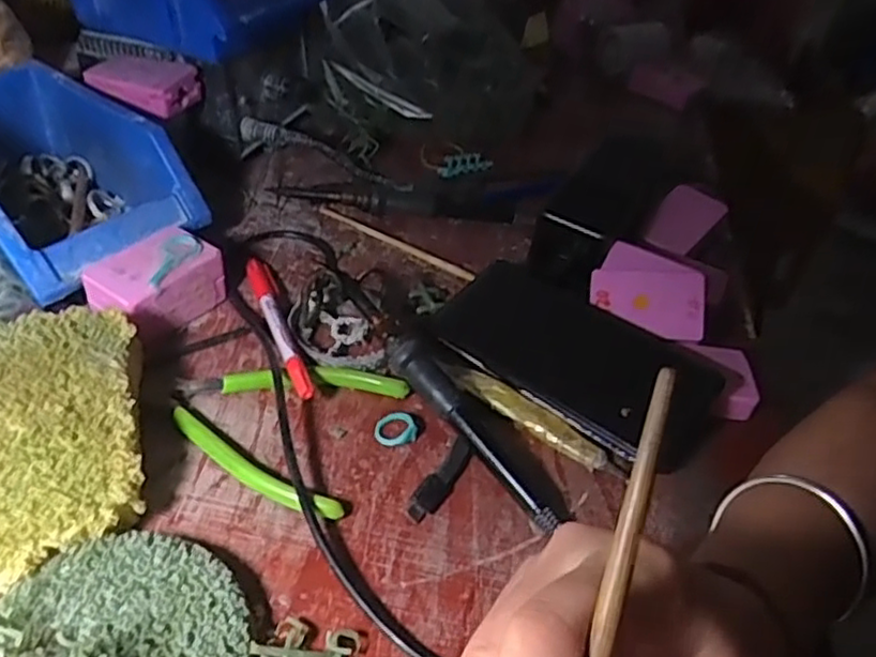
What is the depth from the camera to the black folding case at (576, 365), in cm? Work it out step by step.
Edge pixels: (458, 293), (703, 436)
True size across the view ≈ 17.2 cm
Size in the image = √((703 - 458)² + (436 - 293)²) = 284 px
Focal length ≈ 720 px
Distance from the camera = focal length · true size / size in the image = 720 · 17.2 / 284 = 43.6 cm
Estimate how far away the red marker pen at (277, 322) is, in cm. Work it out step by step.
Edge pixels: (251, 257), (310, 399)
True size across the view ≈ 9.2 cm
Size in the image = √((310 - 251)² + (399 - 257)²) = 154 px
Distance from the camera = focal length · true size / size in the image = 720 · 9.2 / 154 = 43.0 cm
